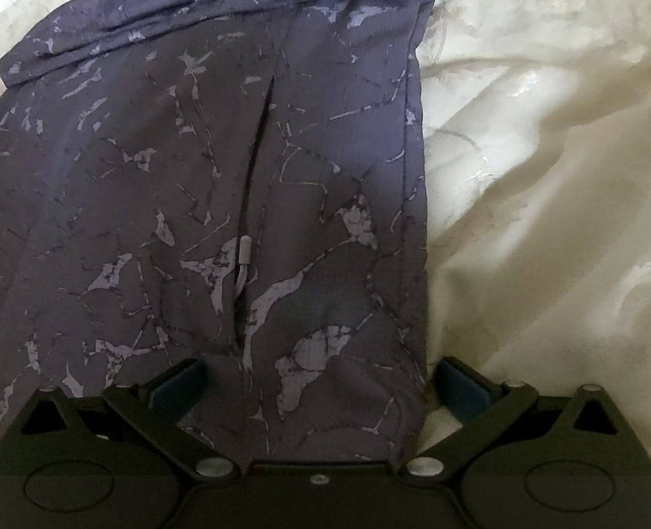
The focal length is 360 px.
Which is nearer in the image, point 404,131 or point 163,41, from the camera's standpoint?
point 404,131

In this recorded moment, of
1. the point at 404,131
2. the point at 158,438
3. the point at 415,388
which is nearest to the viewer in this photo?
the point at 158,438

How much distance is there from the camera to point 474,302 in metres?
0.127

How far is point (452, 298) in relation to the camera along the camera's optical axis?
5.14 inches

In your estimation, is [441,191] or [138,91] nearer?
[441,191]

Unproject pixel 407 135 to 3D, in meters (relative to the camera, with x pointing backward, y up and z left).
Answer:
(-0.155, 0.060, -0.038)

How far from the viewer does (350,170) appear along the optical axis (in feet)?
0.502

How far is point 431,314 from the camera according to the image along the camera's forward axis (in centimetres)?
13.2

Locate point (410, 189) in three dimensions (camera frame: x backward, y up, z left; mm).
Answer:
(-146, 32, -36)

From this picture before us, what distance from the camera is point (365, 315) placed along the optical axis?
0.134m

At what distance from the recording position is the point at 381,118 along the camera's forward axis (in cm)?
16.0

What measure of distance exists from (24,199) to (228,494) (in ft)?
0.915

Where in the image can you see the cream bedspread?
(556, 182)

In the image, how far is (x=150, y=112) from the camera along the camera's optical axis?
0.189 m

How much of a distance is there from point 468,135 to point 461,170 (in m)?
0.022

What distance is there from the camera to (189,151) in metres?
0.175

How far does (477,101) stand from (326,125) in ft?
0.263

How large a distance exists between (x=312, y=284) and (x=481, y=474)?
0.100 m
